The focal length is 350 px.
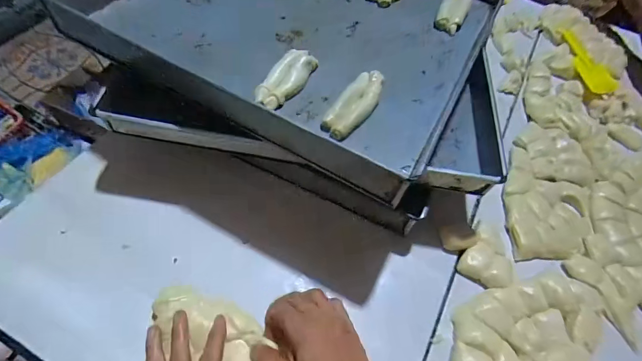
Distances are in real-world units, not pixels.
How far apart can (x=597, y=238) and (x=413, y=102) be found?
31.4cm

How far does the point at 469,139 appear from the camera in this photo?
0.457 m

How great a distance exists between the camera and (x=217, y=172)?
446 mm

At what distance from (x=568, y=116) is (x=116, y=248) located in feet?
2.250

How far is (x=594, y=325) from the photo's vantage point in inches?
16.05

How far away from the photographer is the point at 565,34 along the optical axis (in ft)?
2.161

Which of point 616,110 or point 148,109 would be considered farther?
point 616,110

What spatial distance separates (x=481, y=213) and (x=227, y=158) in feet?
1.142

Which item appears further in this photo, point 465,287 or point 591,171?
point 591,171

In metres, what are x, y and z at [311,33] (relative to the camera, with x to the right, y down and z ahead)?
(-0.014, -0.201, 0.478)

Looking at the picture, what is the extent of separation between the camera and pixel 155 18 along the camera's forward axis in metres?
0.454

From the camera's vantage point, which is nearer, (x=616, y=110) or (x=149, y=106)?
(x=149, y=106)

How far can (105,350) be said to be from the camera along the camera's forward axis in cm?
35.4

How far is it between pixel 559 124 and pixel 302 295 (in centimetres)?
50.6

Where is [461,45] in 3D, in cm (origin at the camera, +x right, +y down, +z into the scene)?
(20.1, -19.4, 49.8)

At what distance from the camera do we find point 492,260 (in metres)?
0.434

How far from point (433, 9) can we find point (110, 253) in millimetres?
551

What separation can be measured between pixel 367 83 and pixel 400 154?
104 millimetres

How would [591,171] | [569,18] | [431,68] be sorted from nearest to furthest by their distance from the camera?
[431,68], [591,171], [569,18]

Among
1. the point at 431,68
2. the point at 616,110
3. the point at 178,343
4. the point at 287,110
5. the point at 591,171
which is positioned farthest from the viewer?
the point at 616,110

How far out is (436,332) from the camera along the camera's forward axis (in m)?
0.395

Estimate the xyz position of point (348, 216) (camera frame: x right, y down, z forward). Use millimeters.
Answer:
(35, 46, 448)

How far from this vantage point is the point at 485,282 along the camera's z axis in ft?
1.386
